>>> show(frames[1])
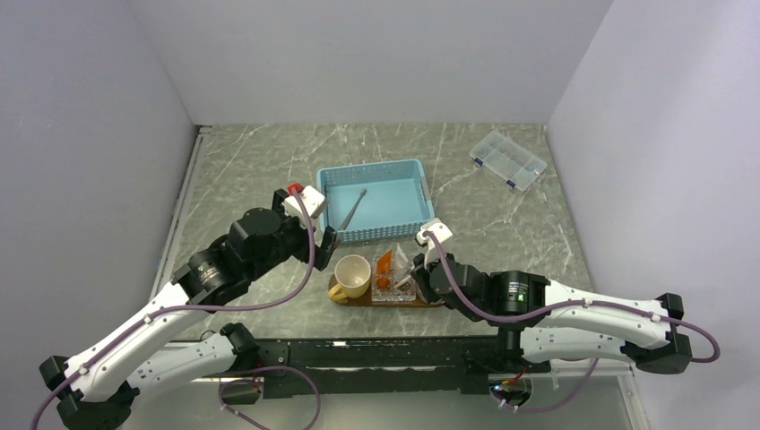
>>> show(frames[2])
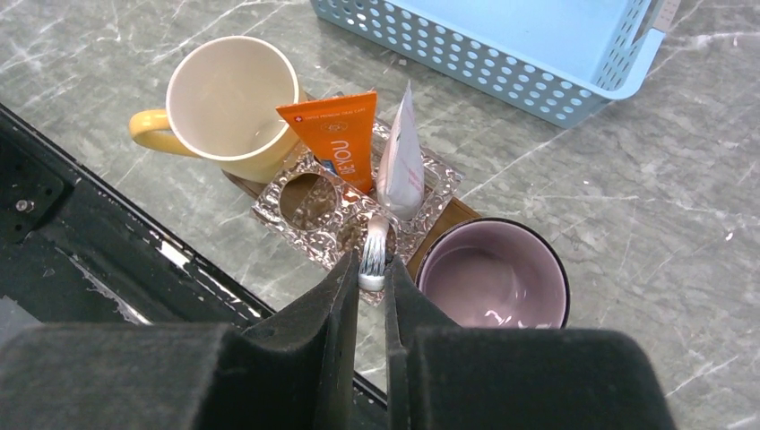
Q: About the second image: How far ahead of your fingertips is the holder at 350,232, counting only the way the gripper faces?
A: Roughly 6.4 centimeters
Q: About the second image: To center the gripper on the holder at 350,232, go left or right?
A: Left
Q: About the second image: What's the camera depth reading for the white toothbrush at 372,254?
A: Roughly 13.8 centimeters
